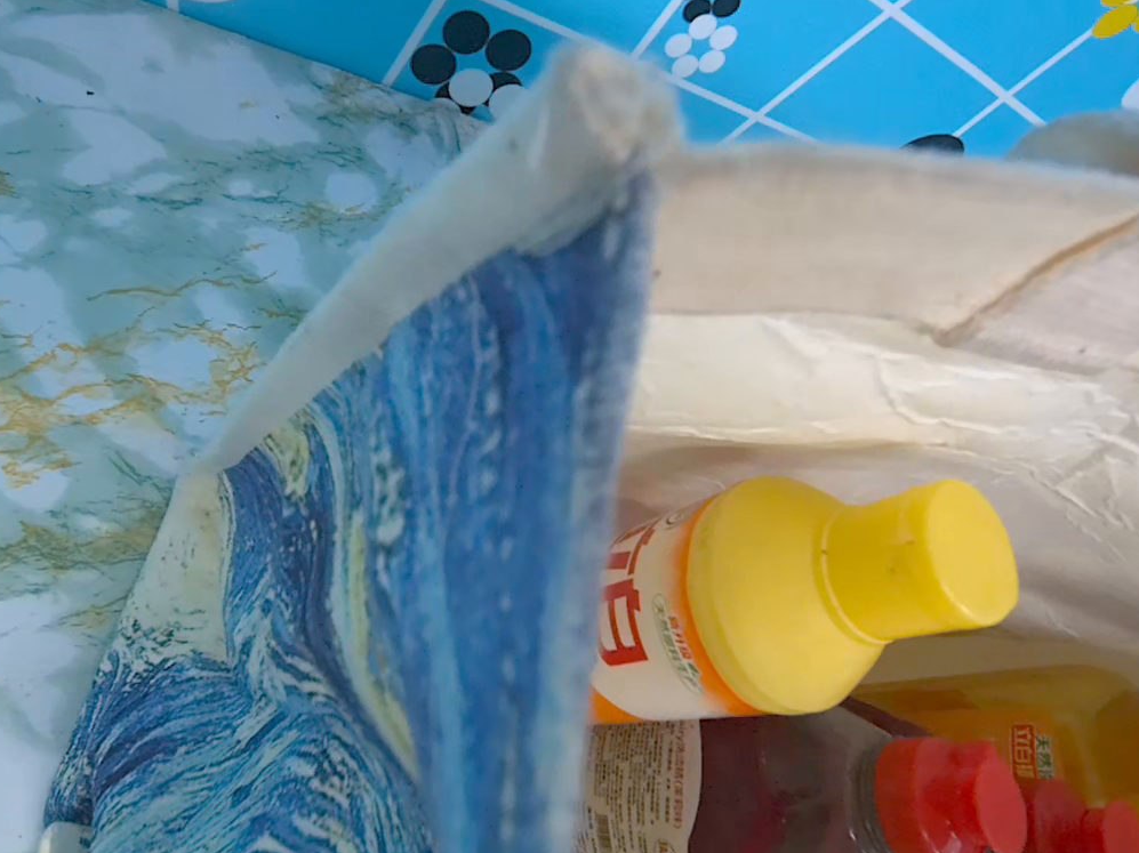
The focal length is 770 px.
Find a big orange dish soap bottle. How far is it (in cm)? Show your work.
Position in the image: (765, 587)
Endpoints: (797, 482), (808, 713)
Size in the image = √((808 - 797)² + (713 - 482)²) = 231 px
Physical size ≈ 5.2 cm
Depth = focal length · physical size / size in the image = 770 · 5.2 / 231 = 17.3 cm
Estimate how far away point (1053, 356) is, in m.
0.131
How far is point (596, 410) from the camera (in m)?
0.068
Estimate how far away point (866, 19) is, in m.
0.426
